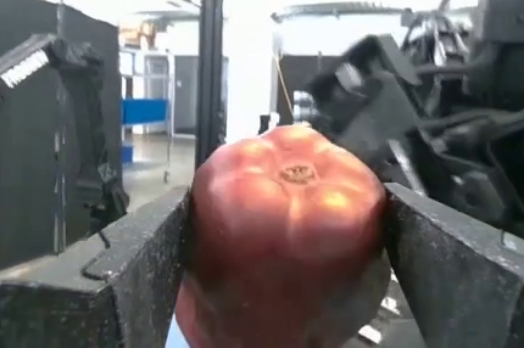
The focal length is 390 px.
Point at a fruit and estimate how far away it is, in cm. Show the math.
Position in the image: (288, 274)
Edge pixels: (194, 236), (380, 236)
Apparent size = 380 − 194 = 186 px
True size ≈ 4.5 cm
Depth = focal length × true size ÷ apparent size = 390 × 4.5 ÷ 186 = 9.4 cm
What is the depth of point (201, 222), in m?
0.094
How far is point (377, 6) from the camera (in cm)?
466.7
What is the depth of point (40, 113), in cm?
259.4
